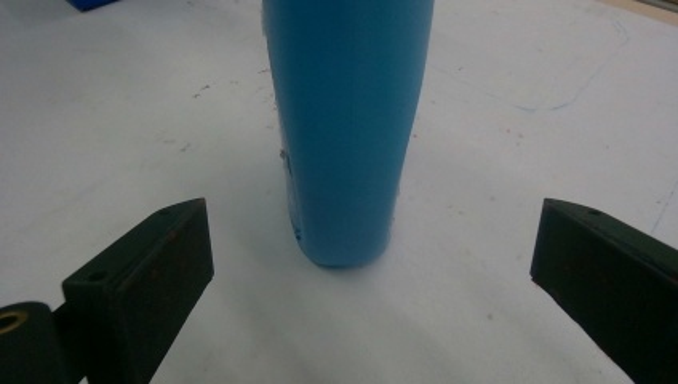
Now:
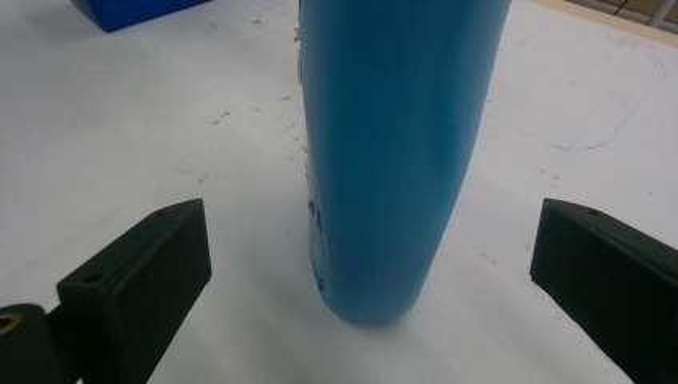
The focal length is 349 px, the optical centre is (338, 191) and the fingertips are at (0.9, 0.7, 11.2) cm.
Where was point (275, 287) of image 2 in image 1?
[256, 242]
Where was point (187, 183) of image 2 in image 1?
[171, 152]
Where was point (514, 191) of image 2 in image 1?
[481, 149]
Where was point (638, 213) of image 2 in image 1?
[595, 166]
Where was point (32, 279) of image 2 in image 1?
[24, 244]
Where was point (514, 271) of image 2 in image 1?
[480, 220]
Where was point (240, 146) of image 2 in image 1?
[221, 116]
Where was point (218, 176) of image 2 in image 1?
[200, 145]
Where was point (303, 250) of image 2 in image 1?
[282, 208]
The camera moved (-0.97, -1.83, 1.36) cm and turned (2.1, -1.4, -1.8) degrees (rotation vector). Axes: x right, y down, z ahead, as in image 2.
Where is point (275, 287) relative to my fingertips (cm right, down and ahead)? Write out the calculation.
Same point in image 1: (256, 242)
Lens distortion: small
Without the rotation = (256, 242) rotated by (-2.1, 1.4, 1.8) degrees = (263, 252)
Shift in y = 252 - 287 = -35 px
Pixels from centre = 252 - 191 = 61 px
Depth = (focal length * move down - pixels from centre * move ahead) / shift = (349 * (-1.83) - 61 * 1.36) / (-35) = (-638.67 - 82.96) / (-35) = -721.63 / (-35) = 20.6 cm
Right of the camera = (x - centre x) * depth / focal length = (275 - 338) * 20.6 / 349 = -3.7 cm
Down from the camera = (y - centre y) * depth / focal length = (287 - 191) * 20.6 / 349 = 5.7 cm
From the fingertips = (right, down, depth) - fingertips = (-3.7, 5.7, 20.6) - (0.9, 0.7, 11.2) = (-4.6, 5.0, 9.4) cm
If I closed now, would that point be between the fingertips? no
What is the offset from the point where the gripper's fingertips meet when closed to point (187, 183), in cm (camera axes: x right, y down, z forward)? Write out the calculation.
Same point in image 1: (171, 152)
Lens distortion: small
Without the rotation = (171, 152) rotated by (-2.1, 1.4, 1.8) degrees = (183, 160)
Shift in y = 160 - 183 = -23 px
Pixels from centre = 160 - 191 = -31 px
Depth = (focal length * move down - pixels from centre * move ahead) / shift = (349 * (-1.83) - (-31) * 1.36) / (-23) = (-638.67 - (-42.16)) / (-23) = -596.51 / (-23) = 25.9 cm
Right of the camera = (x - centre x) * depth / focal length = (187 - 338) * 25.9 / 349 = -11.2 cm
Down from the camera = (y - centre y) * depth / focal length = (183 - 191) * 25.9 / 349 = -0.6 cm
From the fingertips = (right, down, depth) - fingertips = (-11.2, -0.6, 25.9) - (0.9, 0.7, 11.2) = (-12.1, -1.3, 14.7) cm
If I closed now, would that point be between the fingertips? no
